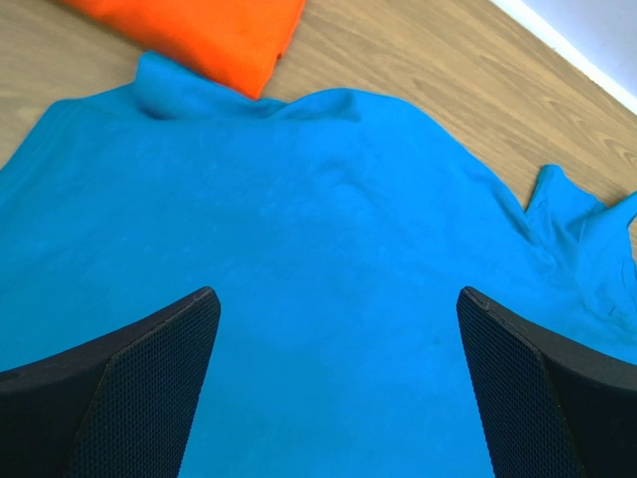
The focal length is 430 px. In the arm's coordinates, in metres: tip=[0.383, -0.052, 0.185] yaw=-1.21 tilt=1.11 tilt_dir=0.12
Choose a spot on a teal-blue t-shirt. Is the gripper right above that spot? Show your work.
Teal-blue t-shirt: pixel (312, 204)
Where the gripper would land: (240, 313)
Error right in the image ≈ 0.049 m
Error up in the image ≈ 0.081 m
Image right, in the arm's axes = (cos(yaw), sin(yaw)) = (cos(-1.21), sin(-1.21)) = (0.353, -0.936)
Image up, in the arm's axes = (-sin(yaw), cos(yaw)) = (0.936, 0.353)
Move = error right × image right + error up × image up = 0.049 × (0.353, -0.936) + 0.081 × (0.936, 0.353) = (0.093, -0.017) m
Target = tip + move = (0.383, -0.052) + (0.093, -0.017) = (0.476, -0.069) m
Distance to move = √(0.093² + (-0.017)²) = 0.095 m
Lined up (within 0.02 m)? 0.095 ≥ 0.02, so no
